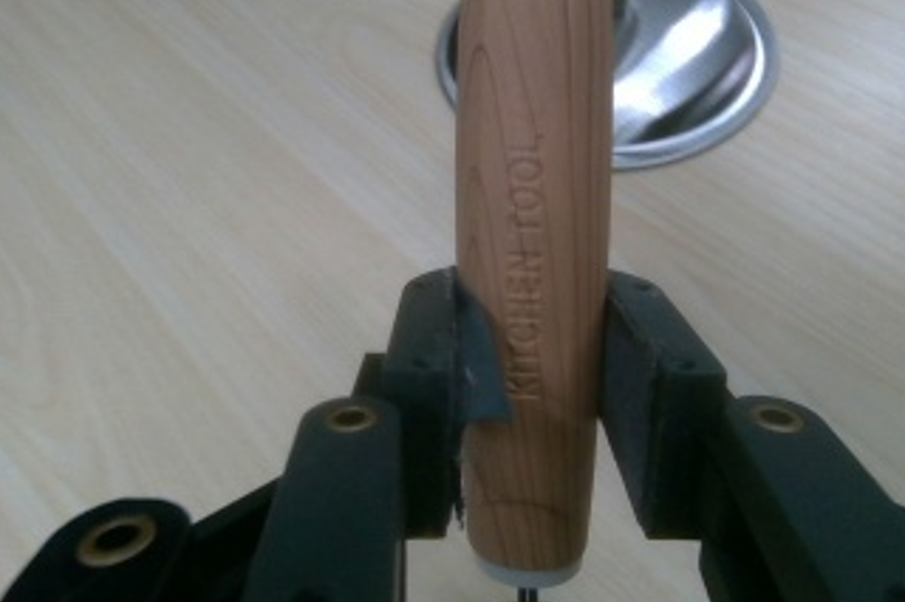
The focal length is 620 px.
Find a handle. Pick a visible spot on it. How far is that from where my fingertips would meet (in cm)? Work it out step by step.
Where the fingertips would meet: pixel (516, 312), depth ≈ 11.2 cm
Handle: pixel (533, 29), depth ≈ 8.0 cm
Ahead = object depth - fingertip depth = 8.0 - 11.2 = -3.2 cm
Right of the fingertips ≈ 0.0 cm
Down from the fingertips ≈ -3.9 cm
Straight-line distance = sqrt(ahead^2 + right^2 + down^2) = sqrt((-3.2)^2 + 0.0^2 + (-3.9)^2) = 5.0 cm
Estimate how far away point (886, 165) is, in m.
0.231
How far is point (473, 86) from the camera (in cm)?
8.5
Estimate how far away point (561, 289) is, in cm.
8.9
